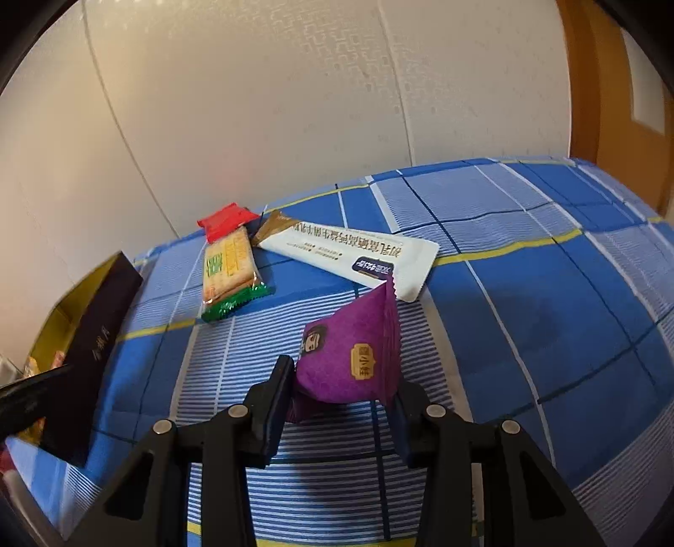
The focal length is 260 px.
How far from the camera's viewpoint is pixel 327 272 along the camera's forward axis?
0.192 metres

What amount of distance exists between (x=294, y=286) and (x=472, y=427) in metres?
0.151

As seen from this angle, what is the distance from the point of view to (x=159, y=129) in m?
0.246

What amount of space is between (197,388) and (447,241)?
0.206 metres

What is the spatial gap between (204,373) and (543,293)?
23.0 cm

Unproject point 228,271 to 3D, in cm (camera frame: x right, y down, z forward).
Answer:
(-8.7, -1.8, 19.8)

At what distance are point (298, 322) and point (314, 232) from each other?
0.075m

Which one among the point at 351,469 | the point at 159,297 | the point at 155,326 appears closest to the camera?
the point at 351,469

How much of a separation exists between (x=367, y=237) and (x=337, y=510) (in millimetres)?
165

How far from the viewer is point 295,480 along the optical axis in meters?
0.097

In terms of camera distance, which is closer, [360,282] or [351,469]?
[351,469]

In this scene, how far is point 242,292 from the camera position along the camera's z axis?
0.188 m

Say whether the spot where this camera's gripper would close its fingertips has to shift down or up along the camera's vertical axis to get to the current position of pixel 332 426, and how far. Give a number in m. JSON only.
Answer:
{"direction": "down", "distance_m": 0.027}

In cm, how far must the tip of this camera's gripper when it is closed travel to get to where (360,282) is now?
6.0

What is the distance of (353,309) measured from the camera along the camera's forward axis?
109 mm

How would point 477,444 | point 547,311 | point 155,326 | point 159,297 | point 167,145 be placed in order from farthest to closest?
point 167,145 > point 159,297 > point 155,326 > point 547,311 > point 477,444

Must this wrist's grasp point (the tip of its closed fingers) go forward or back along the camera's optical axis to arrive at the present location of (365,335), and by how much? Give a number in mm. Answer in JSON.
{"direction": "back", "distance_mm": 31}

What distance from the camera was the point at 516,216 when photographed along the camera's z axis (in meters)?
0.183

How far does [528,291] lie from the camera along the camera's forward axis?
131 mm

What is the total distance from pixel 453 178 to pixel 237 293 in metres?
0.250

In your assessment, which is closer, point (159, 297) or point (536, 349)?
point (536, 349)

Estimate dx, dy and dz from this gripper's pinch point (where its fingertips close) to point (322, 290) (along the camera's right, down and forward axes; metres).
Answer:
(-0.009, -0.039, 0.051)

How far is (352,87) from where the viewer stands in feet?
0.821

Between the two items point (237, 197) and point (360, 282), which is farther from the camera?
point (237, 197)

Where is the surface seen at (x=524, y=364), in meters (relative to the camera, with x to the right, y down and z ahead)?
(0.097, 0.036, 0.103)

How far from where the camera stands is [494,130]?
0.286 metres

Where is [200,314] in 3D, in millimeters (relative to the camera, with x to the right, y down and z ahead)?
(-114, 17, 199)
